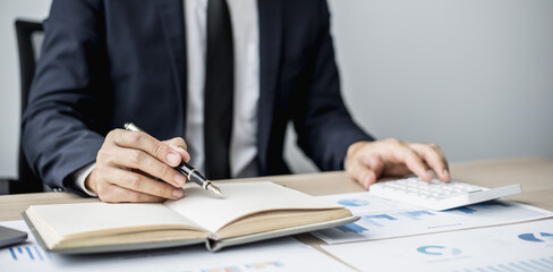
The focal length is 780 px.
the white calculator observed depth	84.8 cm
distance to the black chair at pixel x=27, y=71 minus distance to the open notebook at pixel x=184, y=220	56.1 cm
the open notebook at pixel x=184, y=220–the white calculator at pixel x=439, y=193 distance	31.0 cm
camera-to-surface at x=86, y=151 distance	88.0 cm
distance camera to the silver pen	76.6 cm
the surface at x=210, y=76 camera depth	114.7 cm
